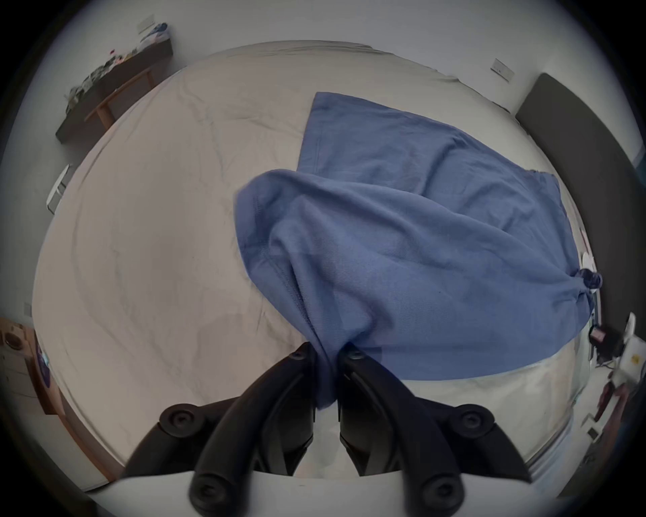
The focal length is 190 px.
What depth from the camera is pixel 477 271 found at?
0.518 ft

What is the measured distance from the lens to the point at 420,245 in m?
0.152

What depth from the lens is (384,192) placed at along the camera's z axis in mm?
156

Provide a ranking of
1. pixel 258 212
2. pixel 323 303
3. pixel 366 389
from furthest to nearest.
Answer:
pixel 258 212 → pixel 323 303 → pixel 366 389

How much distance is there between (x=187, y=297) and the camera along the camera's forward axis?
13.0 centimetres

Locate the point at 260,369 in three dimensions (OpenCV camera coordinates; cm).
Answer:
(-4.5, 7.9, 11.8)

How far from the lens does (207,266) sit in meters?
0.140

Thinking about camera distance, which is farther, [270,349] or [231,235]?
[231,235]

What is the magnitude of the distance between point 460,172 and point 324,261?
23.8 centimetres

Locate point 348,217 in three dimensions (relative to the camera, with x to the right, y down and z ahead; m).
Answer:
(0.020, -0.034, 0.151)

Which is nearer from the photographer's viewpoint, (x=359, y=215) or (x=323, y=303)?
(x=323, y=303)

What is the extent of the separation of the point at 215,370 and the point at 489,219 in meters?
0.331

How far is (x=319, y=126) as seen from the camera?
0.211m

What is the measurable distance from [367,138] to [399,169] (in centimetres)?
6.1

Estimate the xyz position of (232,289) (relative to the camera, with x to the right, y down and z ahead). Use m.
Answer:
(-0.070, 0.023, 0.136)

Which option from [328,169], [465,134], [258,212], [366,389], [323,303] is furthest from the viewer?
[465,134]

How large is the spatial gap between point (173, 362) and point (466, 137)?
49.9 cm

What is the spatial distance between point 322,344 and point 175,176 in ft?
0.790

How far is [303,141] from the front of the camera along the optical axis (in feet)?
0.644

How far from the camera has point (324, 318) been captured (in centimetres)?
11.2

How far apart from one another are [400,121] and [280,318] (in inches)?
12.20

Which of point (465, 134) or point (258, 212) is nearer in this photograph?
point (258, 212)

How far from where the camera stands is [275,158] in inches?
7.24
